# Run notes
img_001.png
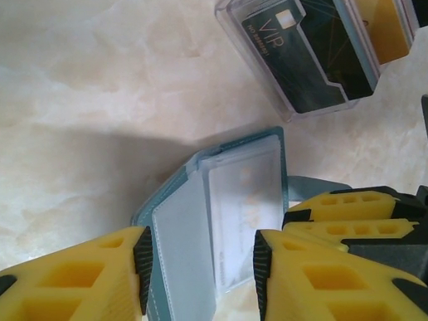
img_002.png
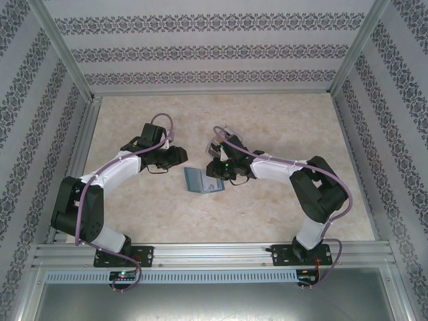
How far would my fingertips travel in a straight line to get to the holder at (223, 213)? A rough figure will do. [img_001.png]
114 mm
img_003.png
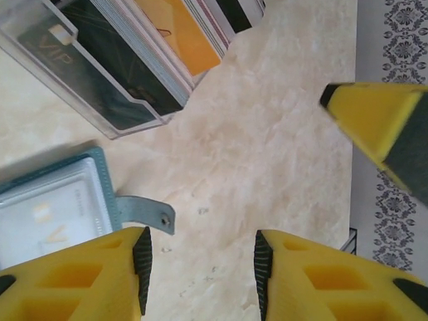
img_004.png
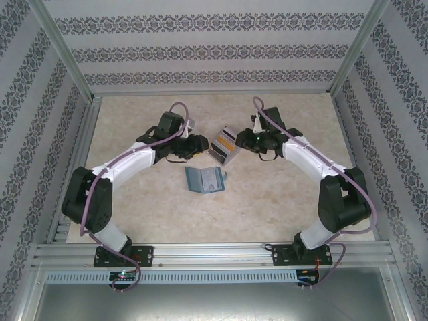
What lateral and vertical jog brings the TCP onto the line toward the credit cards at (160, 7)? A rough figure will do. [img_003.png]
25 mm left, then 51 mm up
